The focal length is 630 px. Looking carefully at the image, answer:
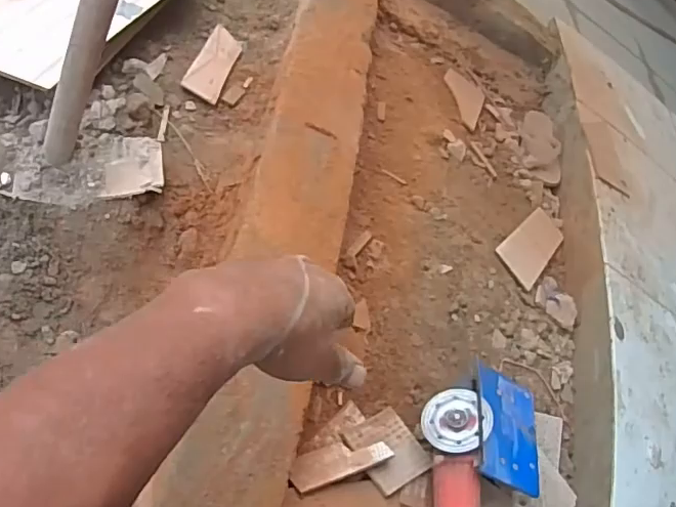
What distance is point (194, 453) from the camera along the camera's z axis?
60.8 centimetres

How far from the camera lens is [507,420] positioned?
2.771 ft

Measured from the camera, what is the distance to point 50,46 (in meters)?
0.840

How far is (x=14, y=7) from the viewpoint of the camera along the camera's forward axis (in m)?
0.884

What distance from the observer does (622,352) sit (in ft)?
3.402

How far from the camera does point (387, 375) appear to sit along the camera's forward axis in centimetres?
90.6

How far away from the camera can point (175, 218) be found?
33.72 inches

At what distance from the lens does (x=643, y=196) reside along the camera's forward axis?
139.1 centimetres

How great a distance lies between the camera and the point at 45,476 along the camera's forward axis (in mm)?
214
